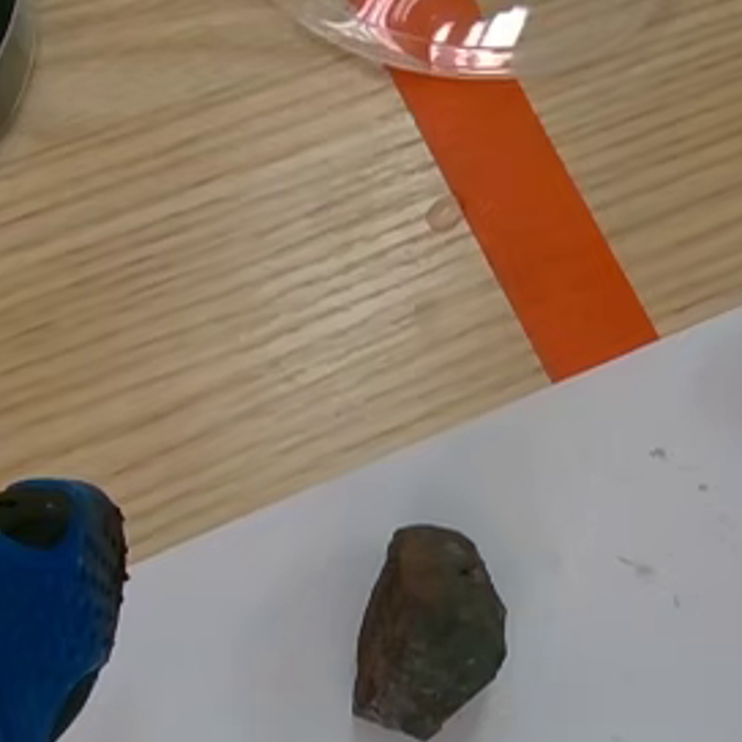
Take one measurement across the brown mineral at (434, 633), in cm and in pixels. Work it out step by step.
Physical span ≈ 2.6 cm
Edges: (400, 729), (468, 542)
Span in the image = √((468 − 400)² + (729 − 542)²) = 199 px
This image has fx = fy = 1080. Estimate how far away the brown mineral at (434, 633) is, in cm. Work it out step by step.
Depth = focal length × physical span ÷ span in the image = 1080 × 2.6 ÷ 199 = 14.1 cm
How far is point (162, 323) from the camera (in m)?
0.161
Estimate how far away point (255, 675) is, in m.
0.149
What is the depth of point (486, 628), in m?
0.136
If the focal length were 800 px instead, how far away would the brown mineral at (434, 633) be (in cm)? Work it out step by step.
Depth = focal length × physical span ÷ span in the image = 800 × 2.6 ÷ 199 = 10.5 cm
